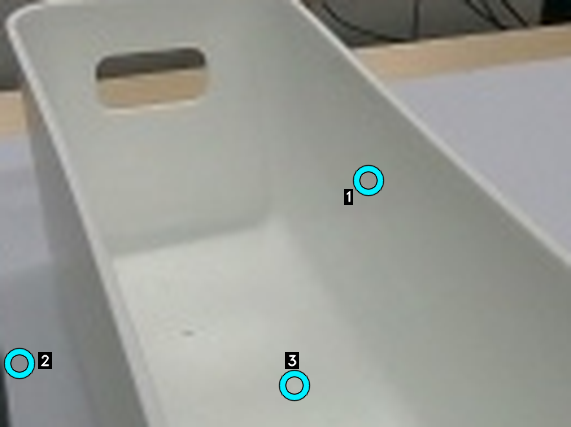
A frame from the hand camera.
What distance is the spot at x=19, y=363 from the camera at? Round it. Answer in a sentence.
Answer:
Measured from the camera, the spot at x=19, y=363 is 32cm away.
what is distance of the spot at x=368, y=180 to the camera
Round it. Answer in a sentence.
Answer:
In this image, the depth of the spot at x=368, y=180 is roughly 29cm.
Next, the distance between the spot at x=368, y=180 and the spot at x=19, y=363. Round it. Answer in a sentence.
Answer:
The straight-line distance between the spot at x=368, y=180 and the spot at x=19, y=363 is 13cm.
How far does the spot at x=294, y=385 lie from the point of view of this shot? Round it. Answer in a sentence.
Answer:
The distance from the camera to the spot at x=294, y=385 is 30cm.
